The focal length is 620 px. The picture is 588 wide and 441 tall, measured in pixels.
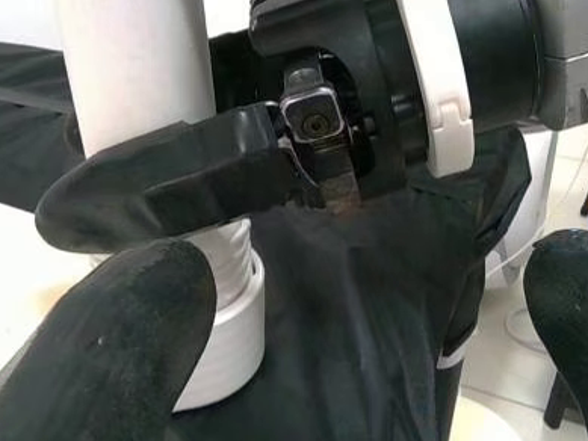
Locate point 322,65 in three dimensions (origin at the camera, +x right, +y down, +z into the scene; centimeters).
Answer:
(0.6, -3.5, 13.9)

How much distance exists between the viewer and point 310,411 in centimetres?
18.7

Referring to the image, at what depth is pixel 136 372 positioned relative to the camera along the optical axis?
71mm

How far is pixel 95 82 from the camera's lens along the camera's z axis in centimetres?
15.0

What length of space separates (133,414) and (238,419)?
4.85 inches

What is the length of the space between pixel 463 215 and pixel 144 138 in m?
0.184

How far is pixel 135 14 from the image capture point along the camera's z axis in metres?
0.143

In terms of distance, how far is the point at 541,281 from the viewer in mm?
94

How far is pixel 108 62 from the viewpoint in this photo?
14.7 centimetres

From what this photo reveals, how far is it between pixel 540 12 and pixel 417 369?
120mm

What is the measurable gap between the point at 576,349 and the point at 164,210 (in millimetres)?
93

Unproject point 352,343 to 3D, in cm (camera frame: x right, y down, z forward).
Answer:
(2.1, 4.3, 21.3)

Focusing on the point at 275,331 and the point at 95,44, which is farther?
the point at 275,331

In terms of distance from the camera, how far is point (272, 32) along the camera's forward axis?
5.60 inches

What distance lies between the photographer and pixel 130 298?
7.6cm

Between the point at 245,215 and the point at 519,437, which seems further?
the point at 519,437

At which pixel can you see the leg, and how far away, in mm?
(126, 2), 143 mm

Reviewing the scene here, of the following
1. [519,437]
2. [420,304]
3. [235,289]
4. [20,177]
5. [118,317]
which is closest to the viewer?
[118,317]
